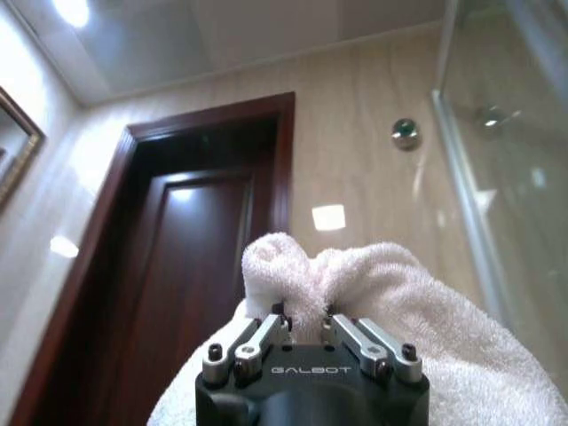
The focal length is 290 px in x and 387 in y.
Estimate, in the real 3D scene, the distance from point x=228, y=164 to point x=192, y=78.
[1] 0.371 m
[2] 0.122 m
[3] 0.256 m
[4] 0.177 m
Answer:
1
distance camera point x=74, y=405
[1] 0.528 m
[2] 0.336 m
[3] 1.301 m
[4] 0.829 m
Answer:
4
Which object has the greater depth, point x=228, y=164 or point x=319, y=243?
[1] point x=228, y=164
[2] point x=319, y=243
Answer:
1
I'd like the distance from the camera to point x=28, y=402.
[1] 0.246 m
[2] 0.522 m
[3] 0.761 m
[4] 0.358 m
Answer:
3
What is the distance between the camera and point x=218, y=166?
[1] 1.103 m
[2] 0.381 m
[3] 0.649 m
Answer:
1
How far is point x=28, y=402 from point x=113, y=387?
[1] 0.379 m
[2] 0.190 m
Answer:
2
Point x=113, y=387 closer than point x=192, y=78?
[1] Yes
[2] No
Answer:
1
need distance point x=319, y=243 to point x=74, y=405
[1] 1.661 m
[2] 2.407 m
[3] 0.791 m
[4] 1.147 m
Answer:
3
